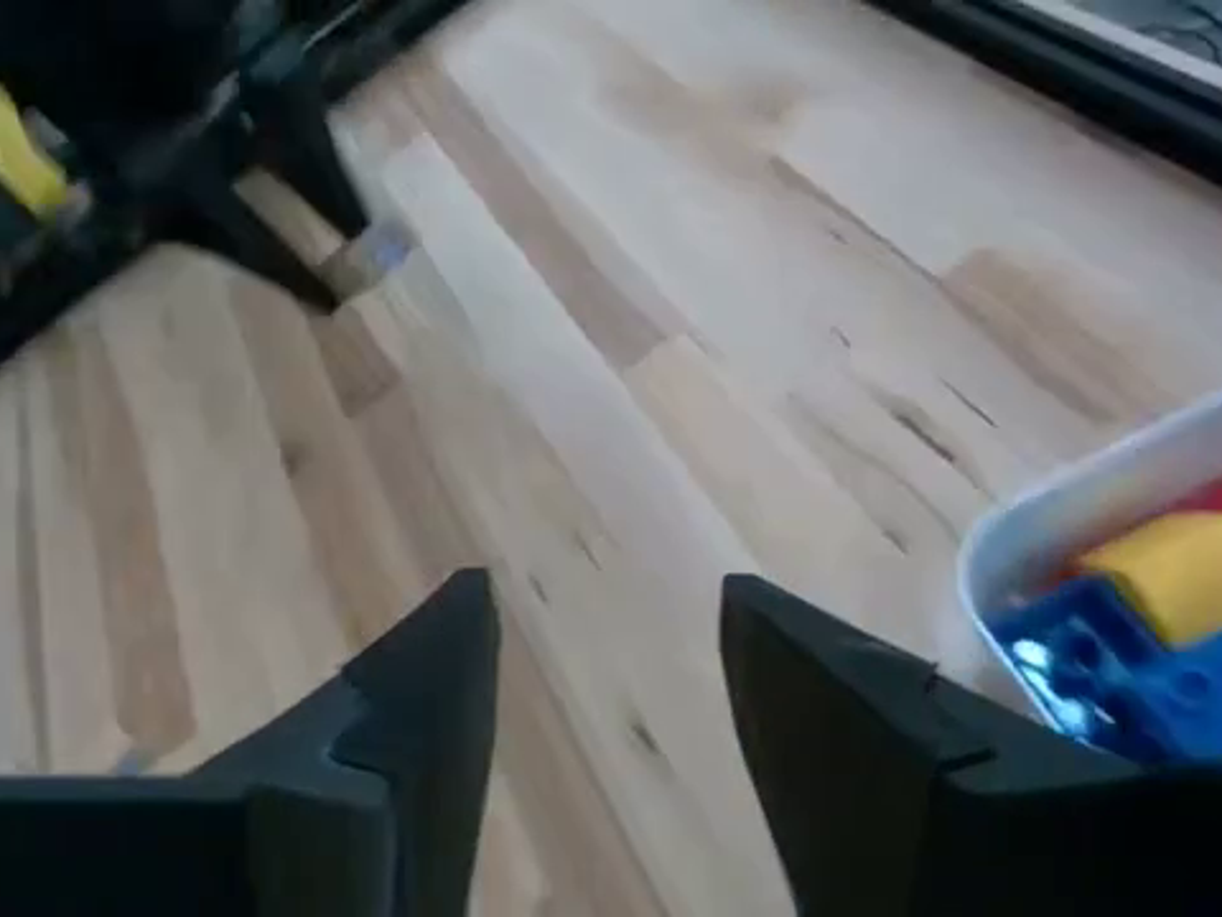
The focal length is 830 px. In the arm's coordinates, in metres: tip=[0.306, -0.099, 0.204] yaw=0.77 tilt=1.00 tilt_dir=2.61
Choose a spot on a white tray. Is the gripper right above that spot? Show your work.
White tray: pixel (1136, 497)
Going straight down, the gripper lands at: (814, 843)
Offset right in the picture ≈ 0.108 m
Offset up in the picture ≈ 0.073 m
Picture right, in the arm's axes = (cos(yaw), sin(yaw)) = (cos(0.77), sin(0.77)) = (0.718, 0.696)
Picture up, in the arm's axes = (-sin(yaw), cos(yaw)) = (-0.696, 0.718)
Move = offset right * picture right + offset up * picture up = 0.108 * (0.718, 0.696) + 0.073 * (-0.696, 0.718) = (0.027, 0.128) m
New position = tip + move = (0.306, -0.099) + (0.027, 0.128) = (0.333, 0.029) m
Length of the move = sqrt(0.027^2 + 0.128^2) = 0.131 m
Lined up (within 0.02 m)? 0.131 >= 0.02, so no
